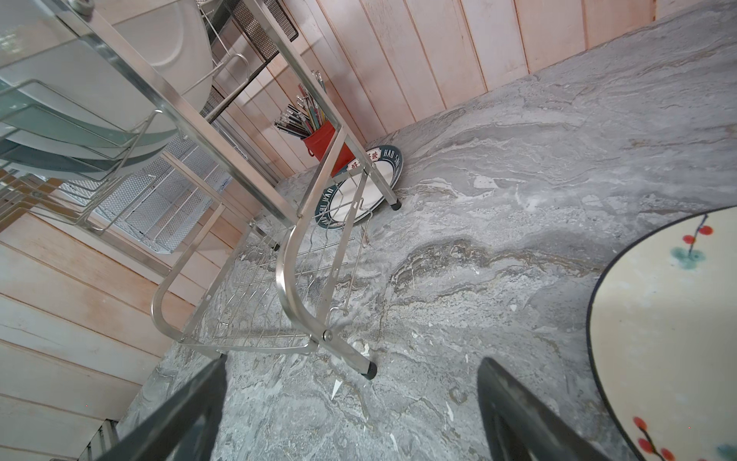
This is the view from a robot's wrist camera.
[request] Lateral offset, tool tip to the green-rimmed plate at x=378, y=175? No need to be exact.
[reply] right: 0.04 meters
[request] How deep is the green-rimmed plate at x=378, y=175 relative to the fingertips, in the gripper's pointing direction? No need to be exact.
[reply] 0.30 meters
